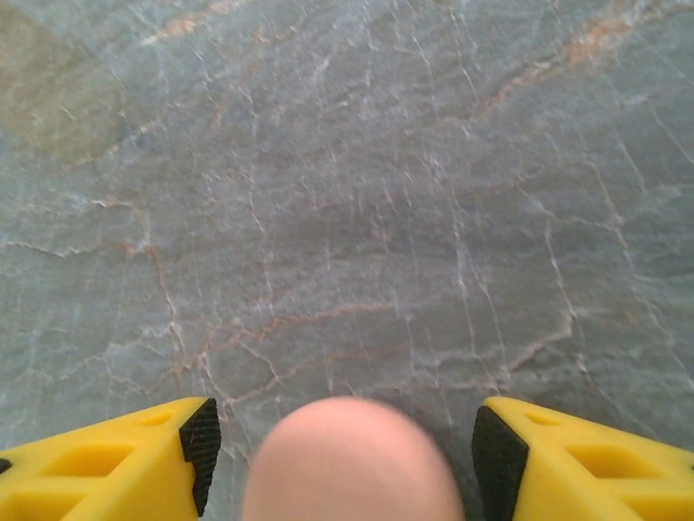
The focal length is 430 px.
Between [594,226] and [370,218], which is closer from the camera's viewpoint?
[594,226]

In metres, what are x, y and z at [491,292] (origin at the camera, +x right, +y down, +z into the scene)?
(0.036, 0.007, 0.103)

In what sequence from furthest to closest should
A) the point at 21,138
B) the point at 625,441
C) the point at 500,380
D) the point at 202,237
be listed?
the point at 21,138 → the point at 202,237 → the point at 500,380 → the point at 625,441

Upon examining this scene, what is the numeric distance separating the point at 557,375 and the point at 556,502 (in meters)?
0.037

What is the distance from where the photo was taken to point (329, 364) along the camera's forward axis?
115 mm

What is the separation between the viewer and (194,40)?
0.179m

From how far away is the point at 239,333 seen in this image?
0.129 m

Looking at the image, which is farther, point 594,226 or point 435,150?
point 435,150

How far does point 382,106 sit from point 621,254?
0.253 feet

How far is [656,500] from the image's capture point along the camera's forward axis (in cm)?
5.5

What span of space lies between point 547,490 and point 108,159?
19.2cm

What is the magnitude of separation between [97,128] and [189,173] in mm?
69

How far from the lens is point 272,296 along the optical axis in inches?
5.05

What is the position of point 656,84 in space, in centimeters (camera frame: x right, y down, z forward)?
(7.5, -4.2, 10.0)

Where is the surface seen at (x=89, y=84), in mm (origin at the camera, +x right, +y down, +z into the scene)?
(-122, -86, 205)

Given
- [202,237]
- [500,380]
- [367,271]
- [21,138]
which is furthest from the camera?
[21,138]

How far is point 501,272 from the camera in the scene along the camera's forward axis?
10.3 cm

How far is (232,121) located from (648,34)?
127 millimetres

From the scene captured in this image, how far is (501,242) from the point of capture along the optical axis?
0.105 metres

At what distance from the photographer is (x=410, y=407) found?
10.3cm

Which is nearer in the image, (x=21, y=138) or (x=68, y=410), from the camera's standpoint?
(x=68, y=410)

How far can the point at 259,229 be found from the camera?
13.7 cm
